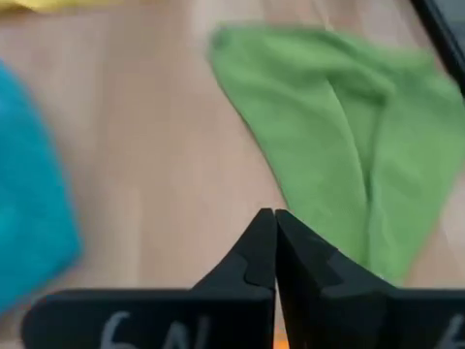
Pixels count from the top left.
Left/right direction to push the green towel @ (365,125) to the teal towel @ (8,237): left.
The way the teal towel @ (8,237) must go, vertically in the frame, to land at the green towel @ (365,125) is up.
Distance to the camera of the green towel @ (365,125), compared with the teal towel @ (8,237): farther.
